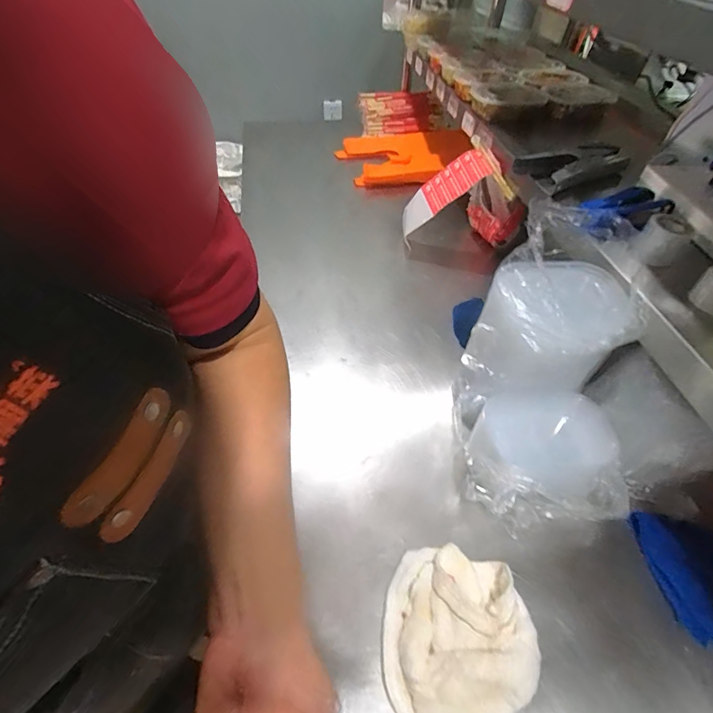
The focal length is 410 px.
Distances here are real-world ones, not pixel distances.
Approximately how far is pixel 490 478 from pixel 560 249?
290mm

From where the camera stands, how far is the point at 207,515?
0.904ft

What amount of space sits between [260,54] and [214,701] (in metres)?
2.25

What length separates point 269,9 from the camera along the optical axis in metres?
1.64

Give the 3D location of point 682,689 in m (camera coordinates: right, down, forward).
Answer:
(0.313, 0.319, 0.404)

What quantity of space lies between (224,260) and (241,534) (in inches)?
7.04

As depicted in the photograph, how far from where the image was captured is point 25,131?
0.18m

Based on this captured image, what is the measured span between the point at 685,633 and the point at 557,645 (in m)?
0.14

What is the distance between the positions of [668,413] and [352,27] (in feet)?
5.22

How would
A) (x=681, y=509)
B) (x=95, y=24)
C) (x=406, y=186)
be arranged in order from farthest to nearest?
(x=406, y=186) > (x=681, y=509) > (x=95, y=24)

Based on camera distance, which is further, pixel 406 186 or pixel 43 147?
pixel 406 186

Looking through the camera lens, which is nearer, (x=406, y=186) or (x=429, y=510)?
(x=429, y=510)

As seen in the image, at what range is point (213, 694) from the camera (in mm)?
235

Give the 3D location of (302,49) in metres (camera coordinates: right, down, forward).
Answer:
(-0.223, -1.281, 1.671)

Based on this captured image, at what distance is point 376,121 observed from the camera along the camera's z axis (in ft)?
3.90

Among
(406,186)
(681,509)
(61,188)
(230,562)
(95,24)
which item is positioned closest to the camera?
(95,24)

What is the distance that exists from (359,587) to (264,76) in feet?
7.13

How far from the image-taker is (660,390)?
43.8 centimetres

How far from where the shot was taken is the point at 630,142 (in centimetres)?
87.5

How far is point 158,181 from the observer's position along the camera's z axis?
21.8cm

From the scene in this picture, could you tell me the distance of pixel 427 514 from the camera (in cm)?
50.2

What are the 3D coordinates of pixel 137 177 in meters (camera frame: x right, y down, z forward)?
(-0.115, -0.094, 0.212)

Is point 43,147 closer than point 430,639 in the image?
Yes
